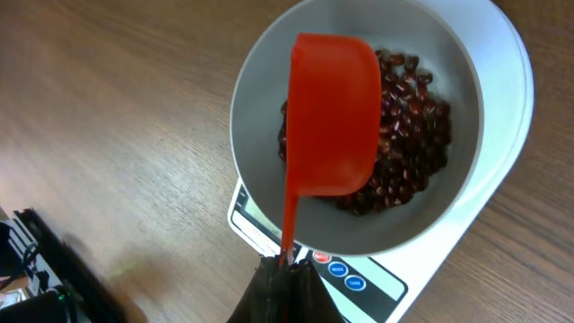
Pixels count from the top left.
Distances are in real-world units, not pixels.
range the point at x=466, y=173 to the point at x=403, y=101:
6 centimetres.
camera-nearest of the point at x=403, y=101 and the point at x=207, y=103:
The point at x=403, y=101.
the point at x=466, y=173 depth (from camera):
12 centimetres.
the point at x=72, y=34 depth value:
42 centimetres.
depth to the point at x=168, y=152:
34 centimetres.
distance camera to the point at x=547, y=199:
17 centimetres.
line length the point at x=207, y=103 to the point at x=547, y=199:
26 centimetres.
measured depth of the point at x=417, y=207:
16 centimetres.
